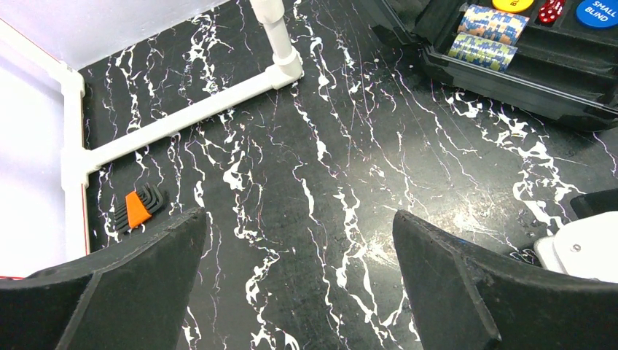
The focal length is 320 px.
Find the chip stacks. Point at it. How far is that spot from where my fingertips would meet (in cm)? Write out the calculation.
Where the fingertips would meet: pixel (298, 215), depth ≈ 14.9 cm
Chip stacks: pixel (484, 33), depth ≈ 37.8 cm
Ahead = object depth − fingertip depth = 37.8 − 14.9 = 22.9 cm
Right of the fingertips ≈ 22.3 cm
Down from the fingertips ≈ -19.3 cm
Total distance = √(ahead² + right² + down²) = √(22.9² + 22.3² + (-19.3)²) = 37.3 cm
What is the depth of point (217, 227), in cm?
40.8
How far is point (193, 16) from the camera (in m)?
0.57
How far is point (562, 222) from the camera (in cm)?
31.9
